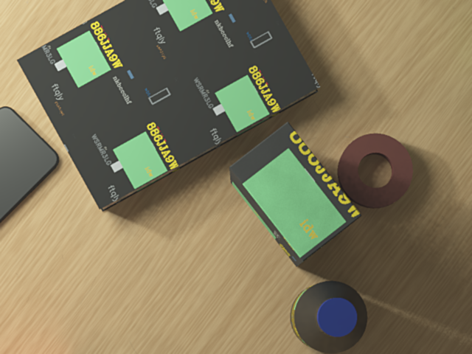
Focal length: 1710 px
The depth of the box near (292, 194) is 1.39 m.
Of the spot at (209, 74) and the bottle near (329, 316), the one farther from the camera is the spot at (209, 74).
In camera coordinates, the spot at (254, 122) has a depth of 1.53 m.
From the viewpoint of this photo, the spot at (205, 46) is 1.53 m away.
